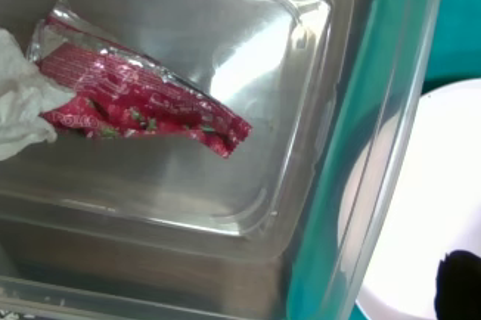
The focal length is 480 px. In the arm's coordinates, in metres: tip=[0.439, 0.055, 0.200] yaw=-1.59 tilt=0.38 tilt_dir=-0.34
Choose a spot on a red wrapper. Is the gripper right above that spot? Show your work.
Red wrapper: pixel (136, 101)
Spot straight below the gripper: (169, 132)
Gap right in the picture: about -0.018 m
Gap up in the picture: about 0.018 m
Picture right, in the arm's axes = (cos(yaw), sin(yaw)) = (cos(-1.59), sin(-1.59)) = (-0.019, -1.000)
Picture up, in the arm's axes = (-sin(yaw), cos(yaw)) = (1.000, -0.019)
Move = gap right * picture right + gap up * picture up = -0.018 * (-0.019, -1.000) + 0.018 * (1.000, -0.019) = (0.018, 0.018) m
New position = tip + move = (0.439, 0.055) + (0.018, 0.018) = (0.457, 0.073) m
Distance to move = sqrt(0.018^2 + 0.018^2) = 0.025 m
Lined up (within 0.02 m)? 0.025 >= 0.02, so no
